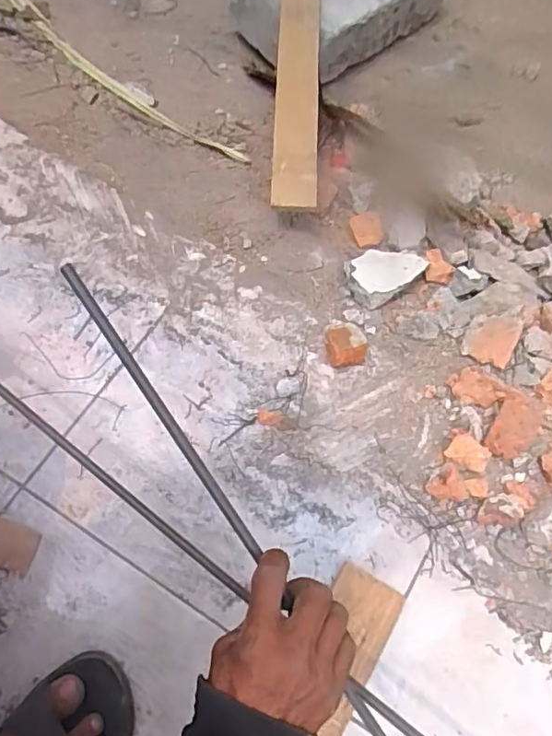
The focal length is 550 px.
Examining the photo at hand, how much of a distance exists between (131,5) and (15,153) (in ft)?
1.28

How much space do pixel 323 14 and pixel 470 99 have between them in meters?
0.28

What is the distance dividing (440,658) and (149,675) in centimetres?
28.6

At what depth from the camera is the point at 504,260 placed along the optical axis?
0.79 meters

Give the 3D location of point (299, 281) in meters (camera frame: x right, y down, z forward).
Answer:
(0.029, -0.108, 0.709)

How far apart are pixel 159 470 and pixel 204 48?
0.71m

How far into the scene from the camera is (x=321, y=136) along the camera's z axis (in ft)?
2.77

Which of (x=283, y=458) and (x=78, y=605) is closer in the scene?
(x=78, y=605)

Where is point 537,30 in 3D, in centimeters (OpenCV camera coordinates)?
(44.4, -57.3, 99.7)

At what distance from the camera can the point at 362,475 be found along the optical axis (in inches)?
24.23

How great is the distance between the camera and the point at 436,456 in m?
0.63

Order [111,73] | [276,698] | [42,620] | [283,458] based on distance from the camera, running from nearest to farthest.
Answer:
[276,698] → [42,620] → [283,458] → [111,73]

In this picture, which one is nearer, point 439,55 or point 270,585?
point 270,585

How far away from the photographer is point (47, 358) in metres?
0.63

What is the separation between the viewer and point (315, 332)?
0.68 metres

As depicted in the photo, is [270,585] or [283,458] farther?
[283,458]

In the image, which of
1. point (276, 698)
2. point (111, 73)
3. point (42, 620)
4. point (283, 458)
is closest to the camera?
point (276, 698)

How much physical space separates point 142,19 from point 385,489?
86.1cm

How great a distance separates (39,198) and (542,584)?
0.75 m

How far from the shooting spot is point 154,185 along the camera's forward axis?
74.5 cm

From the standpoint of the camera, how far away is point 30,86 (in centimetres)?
82.8

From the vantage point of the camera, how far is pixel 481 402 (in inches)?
25.42

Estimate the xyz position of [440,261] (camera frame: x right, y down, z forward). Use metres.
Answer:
(0.213, -0.138, 0.745)
